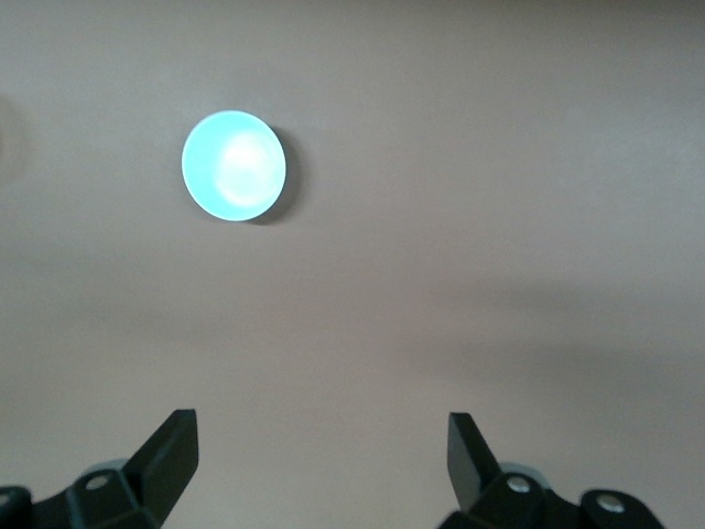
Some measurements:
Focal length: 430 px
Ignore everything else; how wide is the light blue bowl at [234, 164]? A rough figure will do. 12 cm.
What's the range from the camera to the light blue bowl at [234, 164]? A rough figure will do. 51 cm.
